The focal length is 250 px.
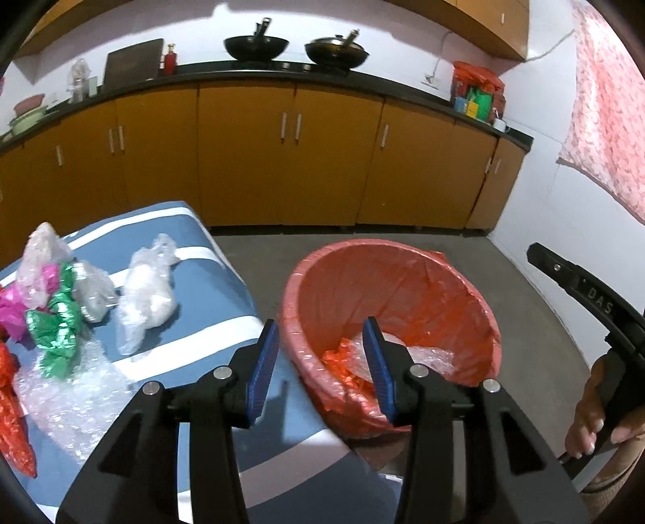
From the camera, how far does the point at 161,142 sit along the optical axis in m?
0.77

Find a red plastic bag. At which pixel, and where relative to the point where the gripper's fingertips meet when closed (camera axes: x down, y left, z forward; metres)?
[403,282], offset (0.000, -0.136, 0.268)

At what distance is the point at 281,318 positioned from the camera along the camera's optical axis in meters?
0.25

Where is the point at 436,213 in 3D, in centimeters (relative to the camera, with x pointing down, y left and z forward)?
(-28.8, -67.3, 133.9)

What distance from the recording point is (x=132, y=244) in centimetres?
28.0

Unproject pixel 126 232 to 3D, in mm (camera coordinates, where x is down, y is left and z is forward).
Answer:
(-45, 301, 295)

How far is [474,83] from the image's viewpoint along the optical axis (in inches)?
44.68

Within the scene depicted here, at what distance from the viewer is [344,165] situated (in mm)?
1045

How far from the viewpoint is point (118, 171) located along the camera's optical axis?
2.515ft

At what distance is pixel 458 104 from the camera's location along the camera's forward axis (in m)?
1.24

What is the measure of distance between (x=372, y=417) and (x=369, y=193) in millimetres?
1118

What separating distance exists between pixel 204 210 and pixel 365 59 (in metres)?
1.07

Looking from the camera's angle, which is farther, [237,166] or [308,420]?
[237,166]

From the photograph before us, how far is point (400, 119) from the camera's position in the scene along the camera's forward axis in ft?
3.08

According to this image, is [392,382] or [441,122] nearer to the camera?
[392,382]

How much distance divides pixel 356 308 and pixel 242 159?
0.81 meters

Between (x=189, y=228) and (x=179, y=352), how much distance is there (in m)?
0.21

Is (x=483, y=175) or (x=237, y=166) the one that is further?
(x=483, y=175)
